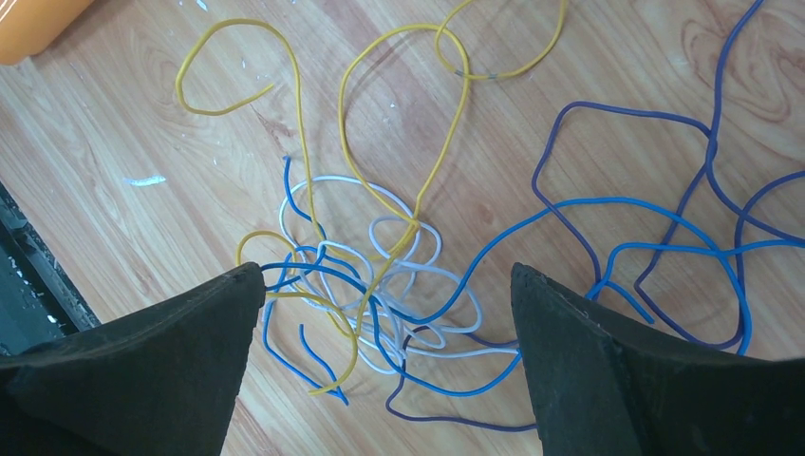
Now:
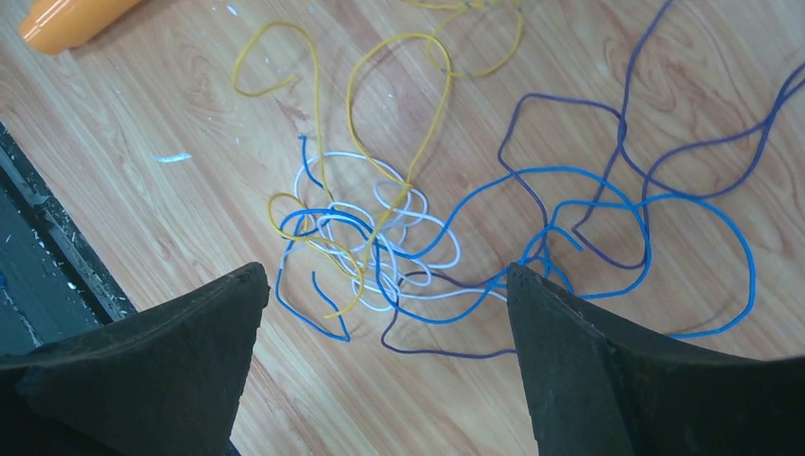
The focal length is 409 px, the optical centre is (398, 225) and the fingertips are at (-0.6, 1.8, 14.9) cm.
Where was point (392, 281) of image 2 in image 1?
[395, 343]
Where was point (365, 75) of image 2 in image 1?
[360, 80]
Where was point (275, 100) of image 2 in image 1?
[255, 113]
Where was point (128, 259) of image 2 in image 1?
[107, 293]
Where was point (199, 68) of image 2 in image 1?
[168, 76]
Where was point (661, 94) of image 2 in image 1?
[767, 97]
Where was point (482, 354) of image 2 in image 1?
[512, 426]
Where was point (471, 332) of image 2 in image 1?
[497, 398]
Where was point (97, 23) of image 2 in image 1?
[52, 27]
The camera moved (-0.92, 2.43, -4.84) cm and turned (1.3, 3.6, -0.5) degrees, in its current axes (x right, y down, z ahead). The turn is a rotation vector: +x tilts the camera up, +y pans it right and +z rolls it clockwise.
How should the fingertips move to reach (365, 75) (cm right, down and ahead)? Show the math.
Same point in image 1: (360, 80)
Lens distortion: small
Corrected for the turn = (360, 80) rotated by (-1.3, -3.6, 0.5) degrees = (336, 89)
Shift in x = 336 - 365 = -29 px
Pixels from centre = 336 - 398 = -62 px
Depth = (focal length * move right - pixels from centre * move ahead) / shift = (409 * (-0.92) - (-62) * (-4.84)) / (-29) = (-376.28 - 300.08) / (-29) = -676.36 / (-29) = 23.3 cm
Right of the camera = (x - centre x) * depth / focal length = (365 - 398) * 23.3 / 409 = -1.9 cm
Down from the camera = (y - centre y) * depth / focal length = (75 - 225) * 23.3 / 409 = -8.5 cm
From the fingertips = (right, down, depth) - fingertips = (-1.9, -8.5, 23.3) - (-0.6, 1.8, 14.9) = (-1.3, -10.3, 8.4) cm
If I closed now, would that point be between the fingertips? no
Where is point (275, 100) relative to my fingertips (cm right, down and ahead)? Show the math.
Same point in image 1: (255, 113)
Lens distortion: small
Corrected for the turn = (255, 113) rotated by (-1.3, -3.6, 0.5) degrees = (227, 119)
Shift in x = 227 - 275 = -48 px
Pixels from centre = 227 - 398 = -171 px
Depth = (focal length * move right - pixels from centre * move ahead) / shift = (409 * (-0.92) - (-171) * (-4.84)) / (-48) = (-376.28 - 827.64) / (-48) = -1203.92 / (-48) = 25.1 cm
Right of the camera = (x - centre x) * depth / focal length = (275 - 398) * 25.1 / 409 = -7.5 cm
Down from the camera = (y - centre y) * depth / focal length = (100 - 225) * 25.1 / 409 = -7.7 cm
From the fingertips = (right, down, depth) - fingertips = (-7.5, -7.7, 25.1) - (-0.6, 1.8, 14.9) = (-6.9, -9.5, 10.2) cm
If I closed now, would that point be between the fingertips? no
